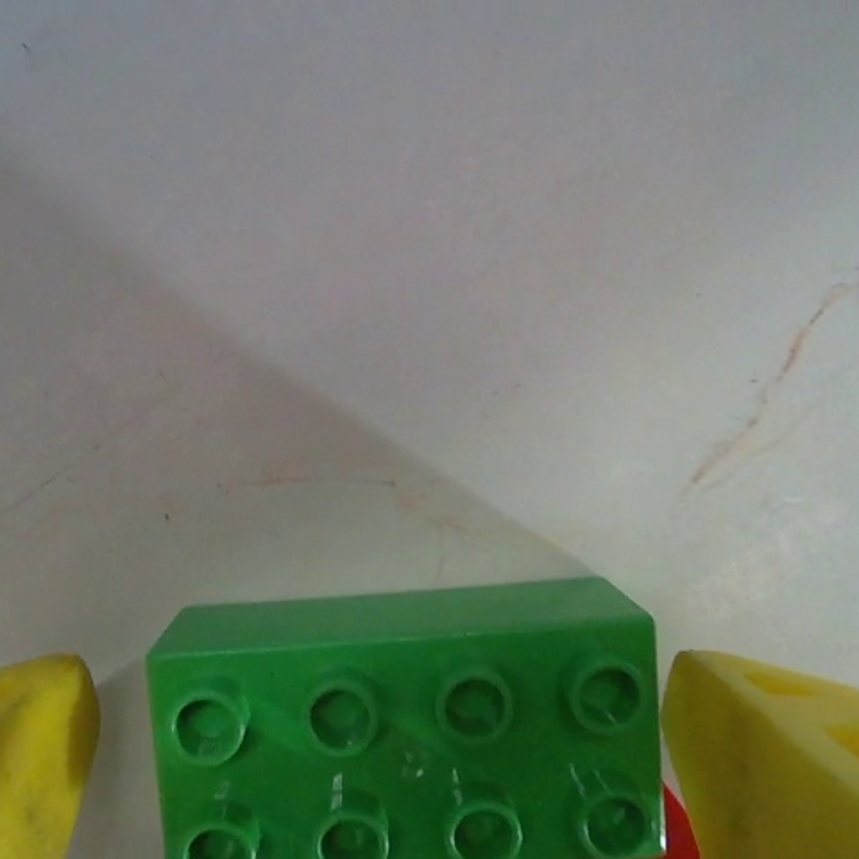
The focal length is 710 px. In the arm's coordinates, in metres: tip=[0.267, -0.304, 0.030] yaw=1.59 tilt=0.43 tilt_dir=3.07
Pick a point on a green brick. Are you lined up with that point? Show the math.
Green brick: pixel (471, 723)
Going straight down, the gripper lands at: (379, 690)
Gap right in the image ≈ 0.011 m
Gap up in the image ≈ -0.001 m
Image right, in the arm's axes = (cos(yaw), sin(yaw)) = (cos(1.59), sin(1.59)) = (-0.019, 1.000)
Image up, in the arm's axes = (-sin(yaw), cos(yaw)) = (-1.000, -0.019)
Move = gap right * image right + gap up * image up = 0.011 * (-0.019, 1.000) + (-0.001) * (-1.000, -0.019) = (0.001, 0.011) m
Target = tip + move = (0.267, -0.304) + (0.001, 0.011) = (0.268, -0.293) m
Length of the move = sqrt(0.001^2 + 0.011^2) = 0.011 m
Lined up (within 0.02 m)? 0.011 < 0.02, so yes
